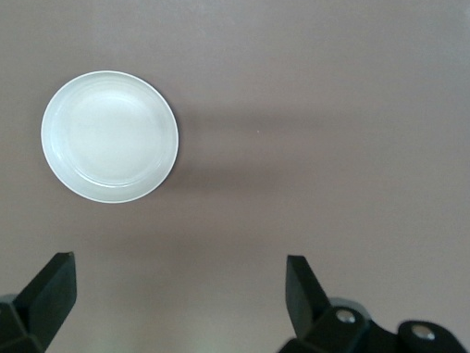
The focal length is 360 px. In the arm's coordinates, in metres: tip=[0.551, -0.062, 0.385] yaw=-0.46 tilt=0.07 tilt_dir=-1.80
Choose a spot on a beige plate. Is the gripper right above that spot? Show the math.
Beige plate: at (109, 135)
Going straight down, the gripper lands at: (193, 124)
Gap right in the image ~ -0.127 m
Gap up in the image ~ -0.014 m
Image right, in the arm's axes = (cos(yaw), sin(yaw)) = (cos(-0.46), sin(-0.46)) = (0.896, -0.444)
Image up, in the arm's axes = (-sin(yaw), cos(yaw)) = (0.444, 0.896)
Move = gap right * image right + gap up * image up = -0.127 * (0.896, -0.444) + (-0.014) * (0.444, 0.896) = (-0.120, 0.044) m
New position = tip + move = (0.551, -0.062) + (-0.120, 0.044) = (0.431, -0.018) m
Distance to move = sqrt((-0.120)**2 + 0.044**2) = 0.128 m
Lined up (within 0.02 m)? 0.128 >= 0.02, so no
